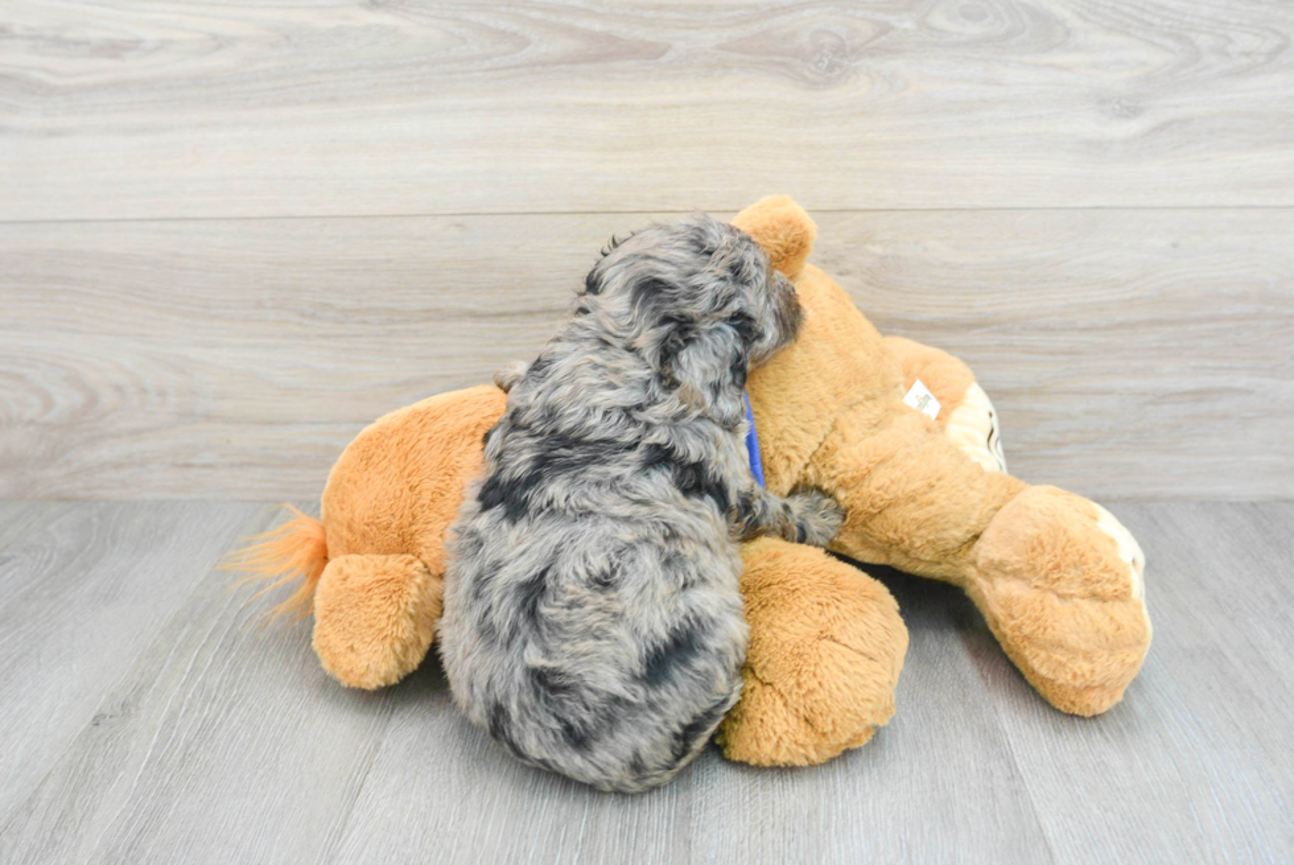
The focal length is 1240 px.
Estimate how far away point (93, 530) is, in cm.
90.2
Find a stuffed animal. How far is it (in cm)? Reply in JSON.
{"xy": [788, 593], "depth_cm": 67.1}
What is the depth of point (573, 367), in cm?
64.4
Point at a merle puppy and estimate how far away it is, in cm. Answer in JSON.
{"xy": [622, 517], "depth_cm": 61.8}
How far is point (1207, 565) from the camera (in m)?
0.821
